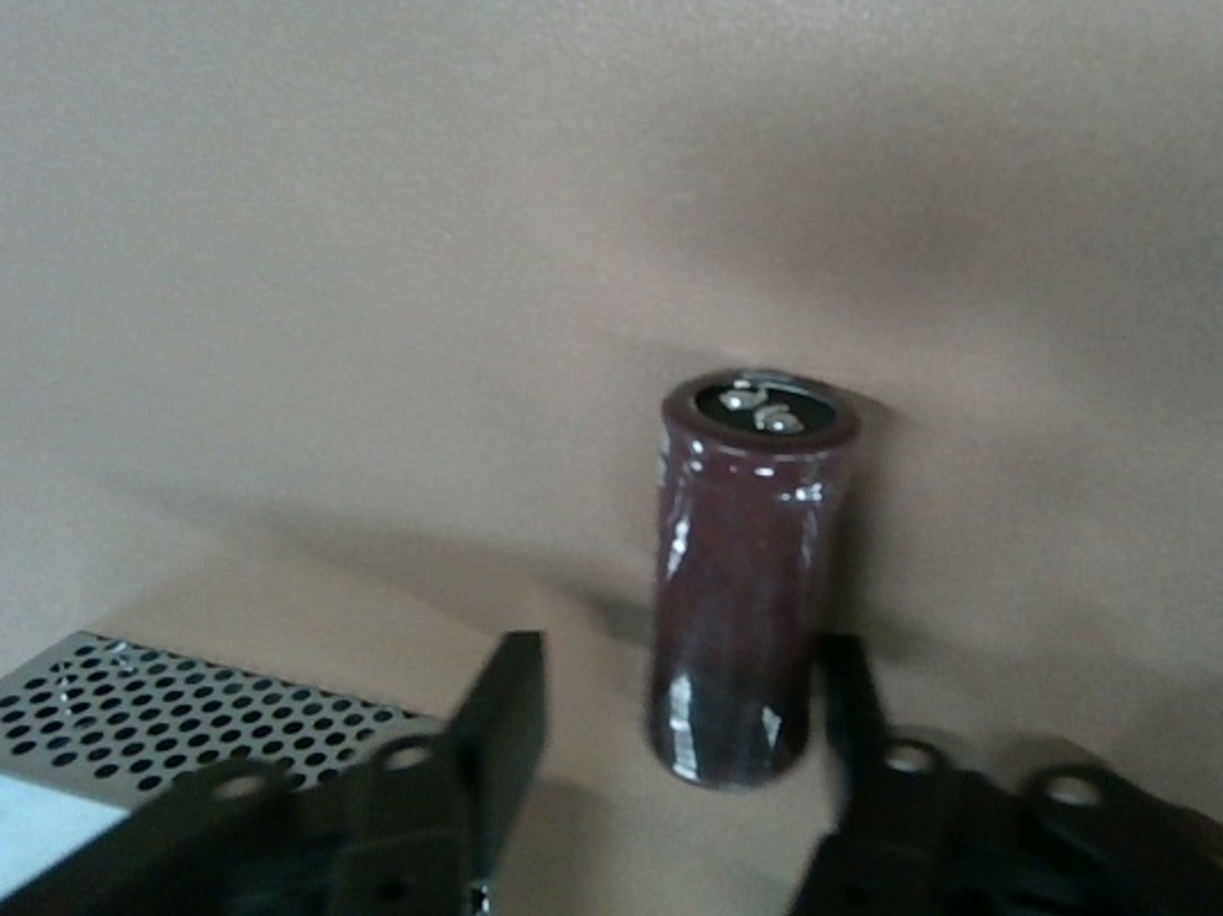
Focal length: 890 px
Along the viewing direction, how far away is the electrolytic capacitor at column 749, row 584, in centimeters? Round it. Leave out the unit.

13

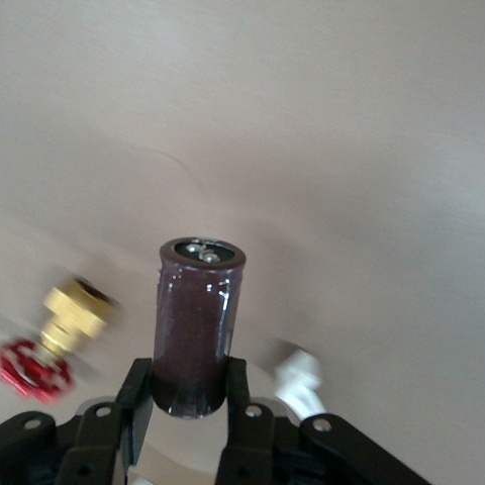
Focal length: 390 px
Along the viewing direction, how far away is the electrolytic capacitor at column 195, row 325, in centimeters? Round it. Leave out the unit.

14

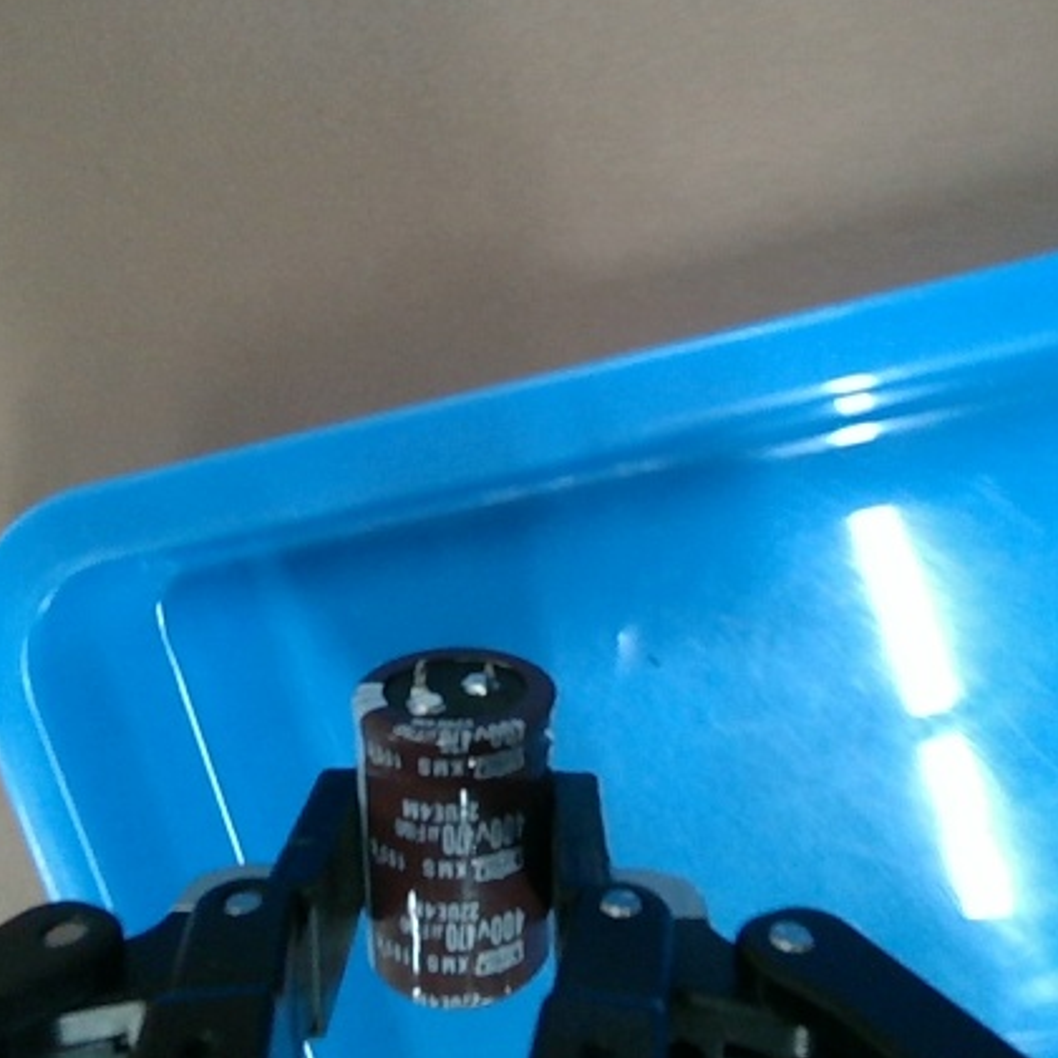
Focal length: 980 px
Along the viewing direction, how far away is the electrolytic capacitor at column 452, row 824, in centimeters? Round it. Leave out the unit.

14

